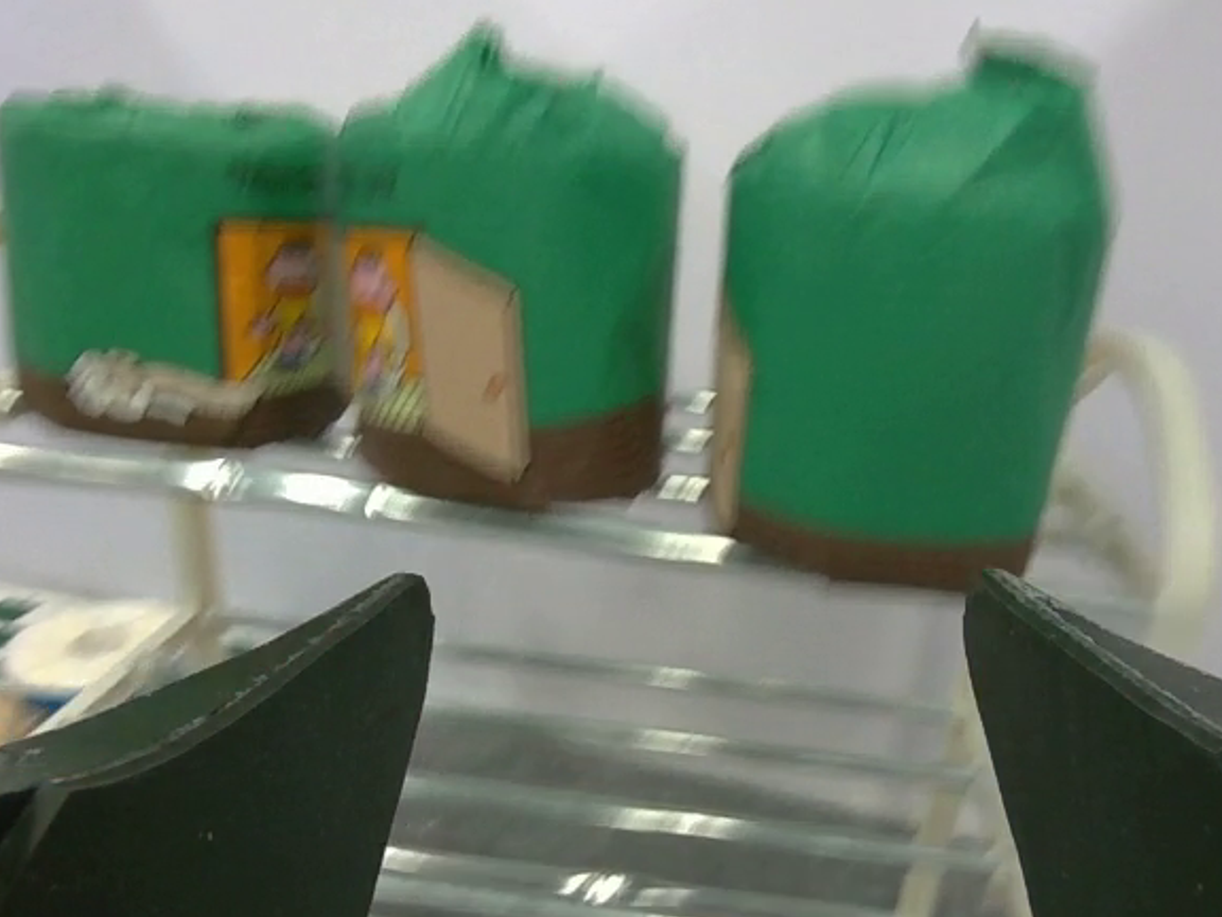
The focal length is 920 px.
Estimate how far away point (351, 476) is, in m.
0.307
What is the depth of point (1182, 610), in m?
0.283
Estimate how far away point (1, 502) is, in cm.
85.1
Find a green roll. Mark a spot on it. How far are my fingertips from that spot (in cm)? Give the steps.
Where the fingertips would meet: at (699, 593), depth: about 14.9 cm
Green roll: at (164, 196), depth: about 28.8 cm
Forward = object depth - fingertip depth = 28.8 - 14.9 = 13.9 cm
Right of the fingertips: about -17.1 cm
Down from the fingertips: about -10.9 cm
Straight-line distance = sqrt(forward^2 + right^2 + down^2) = sqrt(13.9^2 + (-17.1)^2 + (-10.9)^2) = 24.6 cm
